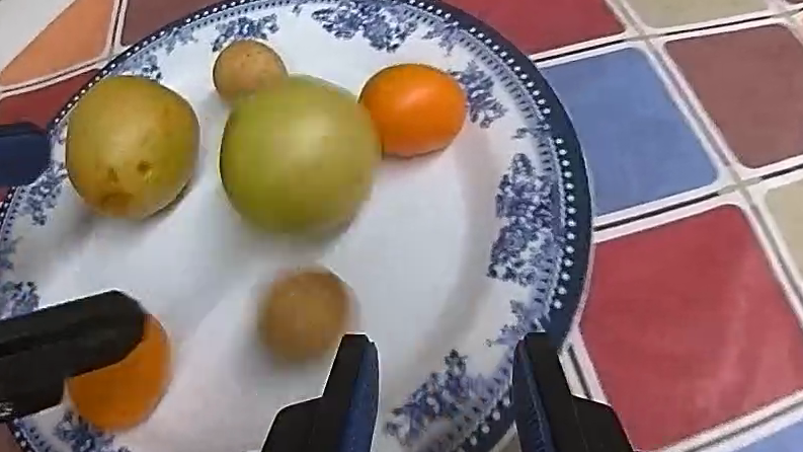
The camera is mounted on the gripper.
How far do you reckon the orange at 415,106 is from the blue-and-white plate at 466,248?
A: 0.047 m
B: 0.022 m

A: 0.047 m

Let's figure out how wide the small brown round fruit at 303,321 is.
A: 0.066 m
B: 0.016 m
C: 0.026 m
D: 0.042 m

C: 0.026 m

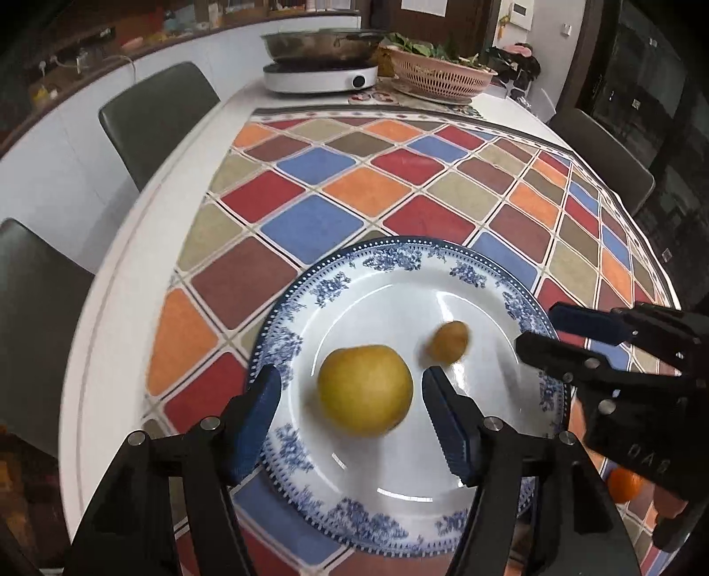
How far do you reckon the yellow pear at 365,384 is from the plate at 387,495?
A: 0.072 m
B: 0.034 m

A: 0.072 m

Let's figure out how wide the yellow pear at 365,384 is.
A: 0.044 m
B: 0.079 m

A: 0.044 m

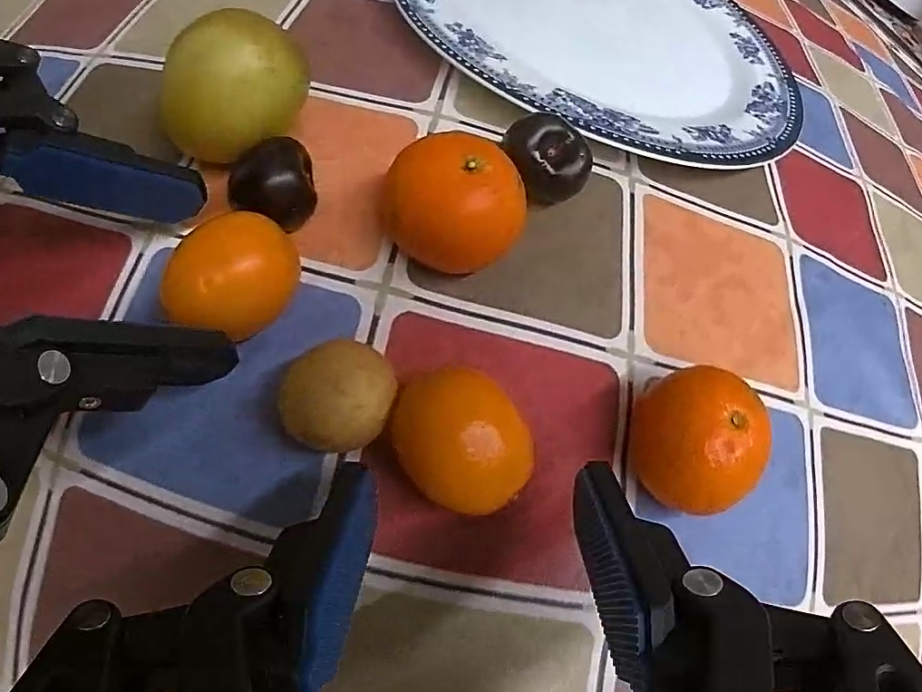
How far do you reckon the plate at 660,67 is from the orange at 459,436?
A: 0.133 m
B: 0.054 m
C: 0.085 m
D: 0.210 m

D: 0.210 m

Let's figure out how wide the orange at 459,436 is.
A: 0.028 m
B: 0.016 m

A: 0.028 m

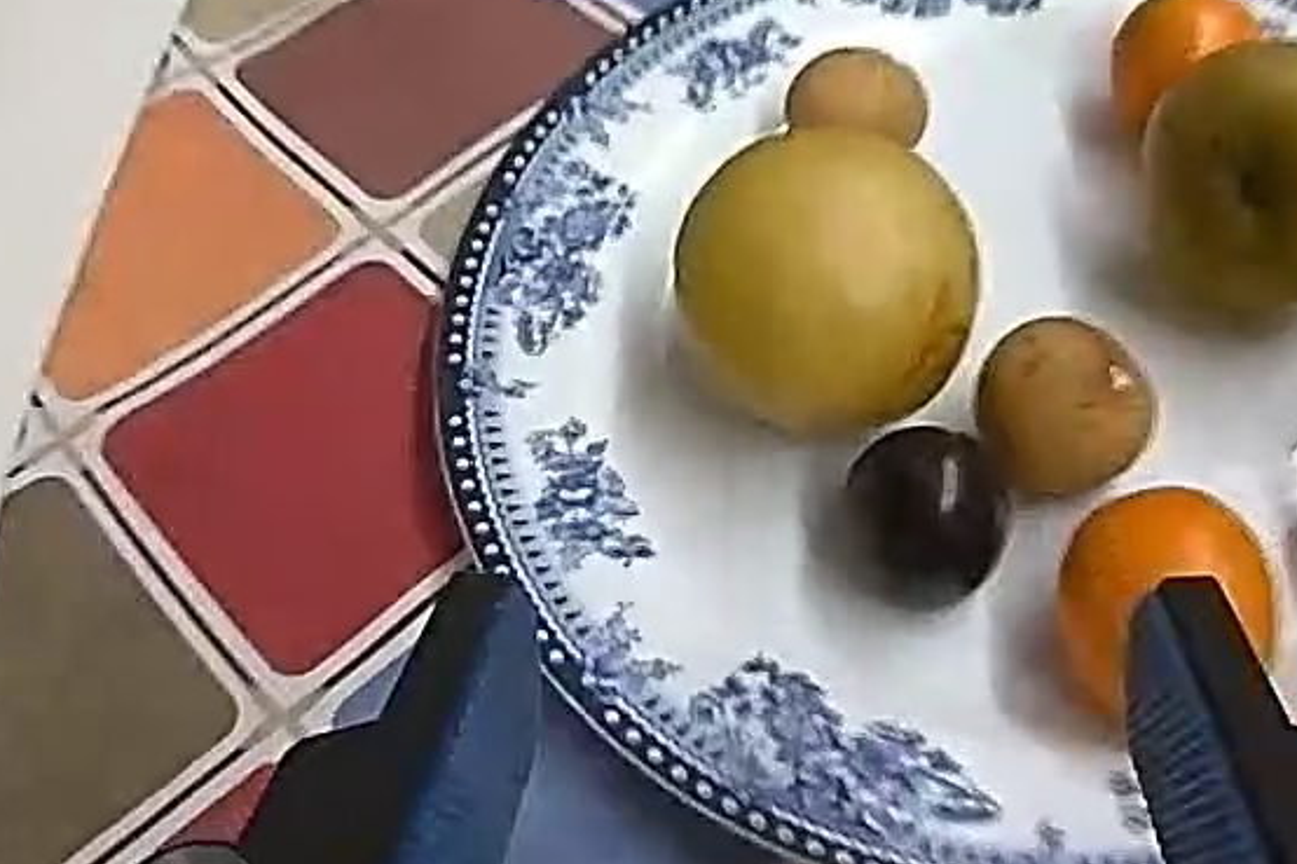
How far do you reckon the dark purple fruit at 918,497 is from the blue-and-white plate at 918,752?
A: 0.136 m
B: 0.037 m
C: 0.071 m

B: 0.037 m

Let's figure out how wide the dark purple fruit at 918,497 is.
A: 0.048 m
B: 0.207 m
C: 0.100 m
D: 0.023 m

D: 0.023 m

